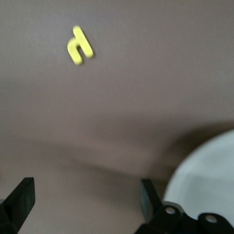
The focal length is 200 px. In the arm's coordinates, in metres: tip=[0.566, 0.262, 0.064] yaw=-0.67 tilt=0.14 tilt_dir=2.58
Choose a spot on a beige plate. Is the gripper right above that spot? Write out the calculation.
Beige plate: pixel (227, 179)
Going straight down, the gripper lands at: (100, 156)
Error right in the image ≈ 0.140 m
Error up in the image ≈ -0.019 m
Image right, in the arm's axes = (cos(yaw), sin(yaw)) = (cos(-0.67), sin(-0.67)) = (0.784, -0.621)
Image up, in the arm's axes = (-sin(yaw), cos(yaw)) = (0.621, 0.784)
Move = error right × image right + error up × image up = 0.140 × (0.784, -0.621) + (-0.019) × (0.621, 0.784) = (0.098, -0.102) m
Target = tip + move = (0.566, 0.262) + (0.098, -0.102) = (0.664, 0.160) m
Distance to move = √(0.098² + (-0.102)²) = 0.141 m
Lined up (within 0.02 m)? 0.141 ≥ 0.02, so no
